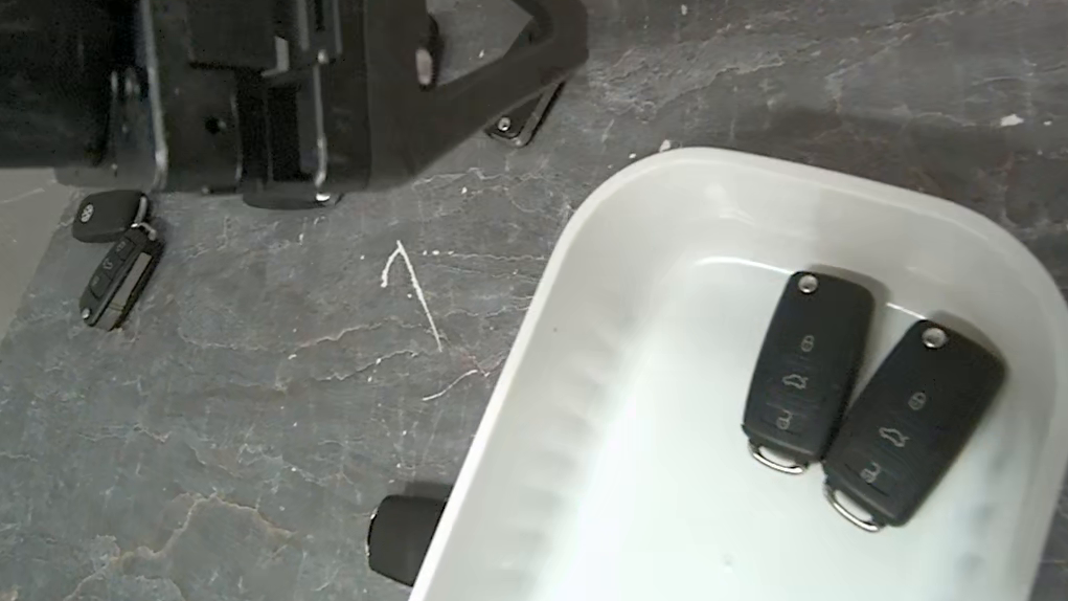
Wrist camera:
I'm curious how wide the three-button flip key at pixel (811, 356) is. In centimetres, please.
3cm.
